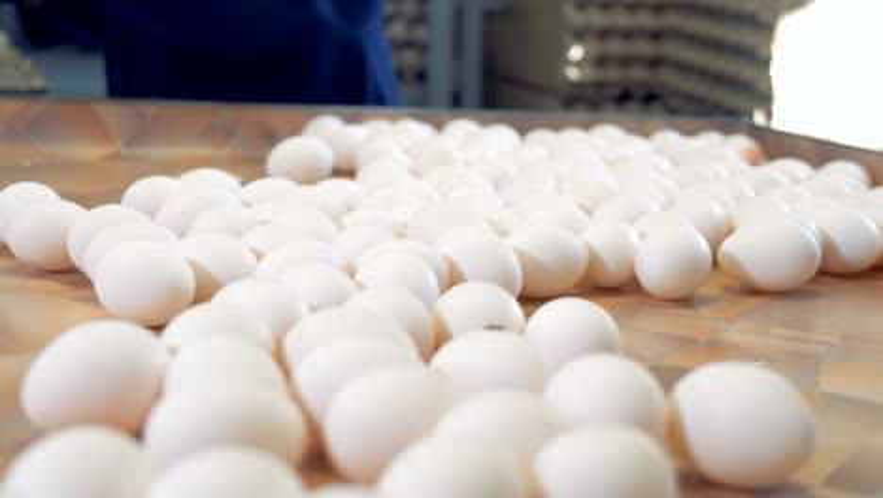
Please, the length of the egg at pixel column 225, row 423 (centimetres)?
5.2 cm
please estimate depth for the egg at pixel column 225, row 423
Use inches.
19.9 in
